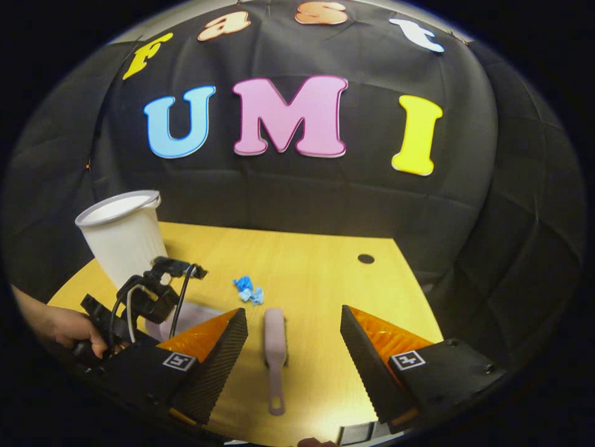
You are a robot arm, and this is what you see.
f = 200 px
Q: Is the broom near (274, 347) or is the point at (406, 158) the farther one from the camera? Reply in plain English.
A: Between the broom near (274, 347) and the point at (406, 158), the object deeper in the scene is the point at (406, 158).
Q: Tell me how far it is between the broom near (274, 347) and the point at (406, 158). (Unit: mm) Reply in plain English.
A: In the real scene, the broom near (274, 347) and the point at (406, 158) are separated by 644 mm, point to point.
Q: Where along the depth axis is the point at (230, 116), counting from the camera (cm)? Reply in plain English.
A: From where the picture was taken, the point at (230, 116) is about 50.3 cm away.
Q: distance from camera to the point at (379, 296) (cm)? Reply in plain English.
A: The camera sees the point at (379, 296) at a depth of 42.9 cm.
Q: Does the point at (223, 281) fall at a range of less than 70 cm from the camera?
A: Yes
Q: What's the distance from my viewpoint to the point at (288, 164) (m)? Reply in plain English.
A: Measured from the camera, the point at (288, 164) is 0.575 m away.
